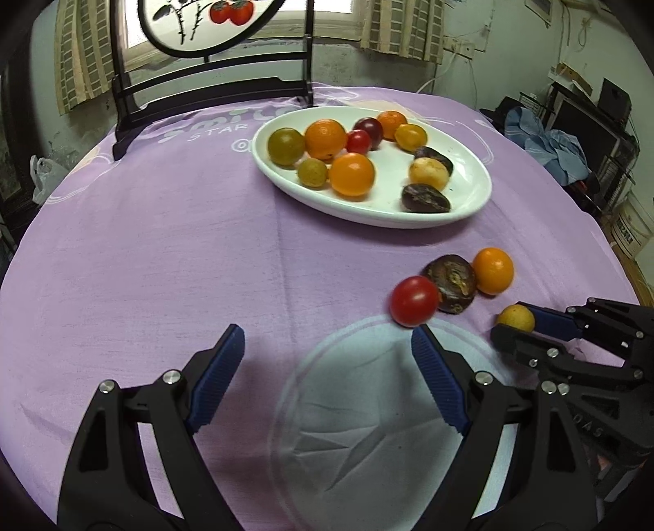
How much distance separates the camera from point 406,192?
Roughly 0.186 m from the viewpoint.
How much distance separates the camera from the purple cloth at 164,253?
Roughly 0.167 m from the viewpoint.
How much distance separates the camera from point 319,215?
Roughly 0.201 m from the viewpoint.
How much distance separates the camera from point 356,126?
Roughly 0.263 m from the viewpoint.
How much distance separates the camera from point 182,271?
Roughly 0.158 m from the viewpoint.
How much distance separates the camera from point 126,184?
Roughly 0.223 m from the viewpoint.
